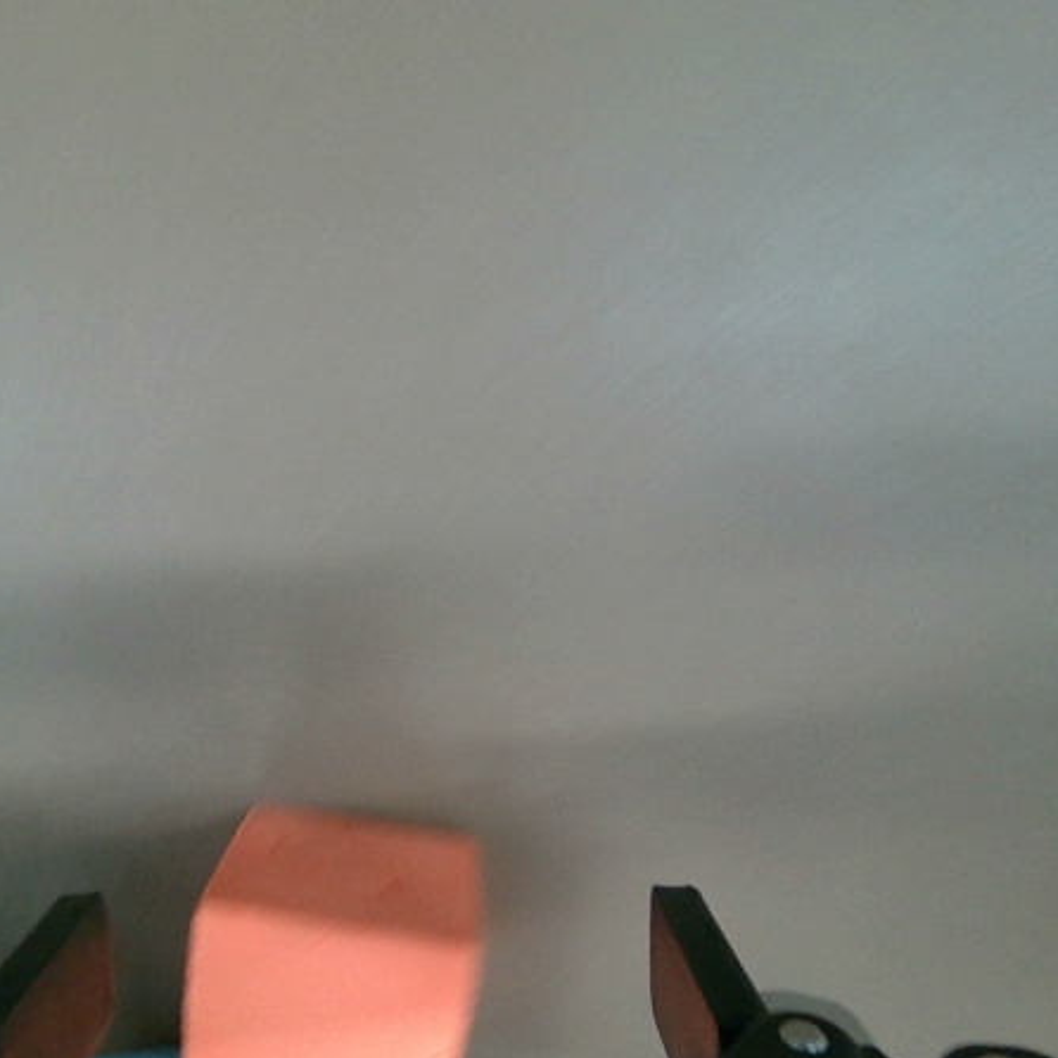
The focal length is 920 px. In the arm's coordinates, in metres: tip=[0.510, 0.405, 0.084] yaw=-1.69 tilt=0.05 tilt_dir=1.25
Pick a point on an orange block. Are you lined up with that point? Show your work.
Orange block: pixel (338, 923)
Spot straight below the gripper: (414, 757)
Error right in the image ≈ -0.013 m
Error up in the image ≈ -0.019 m
Image right, in the arm's axes = (cos(yaw), sin(yaw)) = (cos(-1.69), sin(-1.69)) = (-0.119, -0.993)
Image up, in the arm's axes = (-sin(yaw), cos(yaw)) = (0.993, -0.119)
Move = error right × image right + error up × image up = -0.013 × (-0.119, -0.993) + (-0.019) × (0.993, -0.119) = (-0.017, 0.015) m
Target = tip + move = (0.510, 0.405) + (-0.017, 0.015) = (0.493, 0.420) m
Length of the move = √((-0.017)² + 0.015²) = 0.023 m
Lined up (within 0.02 m)? 0.023 ≥ 0.02, so no
